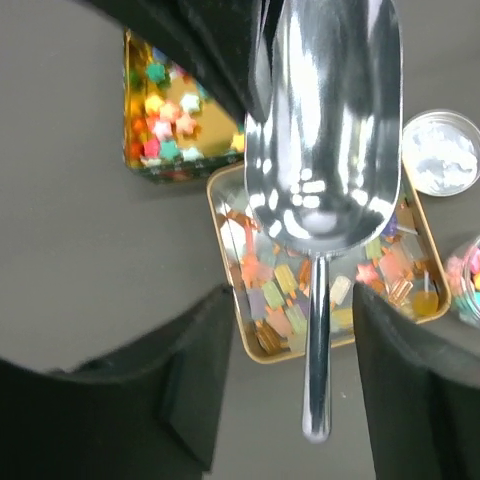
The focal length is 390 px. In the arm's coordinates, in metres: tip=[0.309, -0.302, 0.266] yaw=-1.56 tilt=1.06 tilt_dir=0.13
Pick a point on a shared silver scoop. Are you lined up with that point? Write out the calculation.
Shared silver scoop: at (324, 130)
Where the gripper would land if lowered vertically: (344, 302)
Error right in the picture ≈ 0.015 m (measured parallel to the ground, though from here the point appears left of the landing spot)
Error up in the picture ≈ 0.061 m
Picture right, in the arm's axes = (cos(yaw), sin(yaw)) = (cos(-1.56), sin(-1.56)) = (0.011, -1.000)
Picture up, in the arm's axes = (-sin(yaw), cos(yaw)) = (1.000, 0.011)
Move = error right × picture right + error up × picture up = 0.015 × (0.011, -1.000) + 0.061 × (1.000, 0.011) = (0.061, -0.014) m
Target = tip + move = (0.309, -0.302) + (0.061, -0.014) = (0.370, -0.316) m
Length of the move = √(0.061² + (-0.014)²) = 0.063 m
Lined up (within 0.02 m)? 0.063 ≥ 0.02, so no
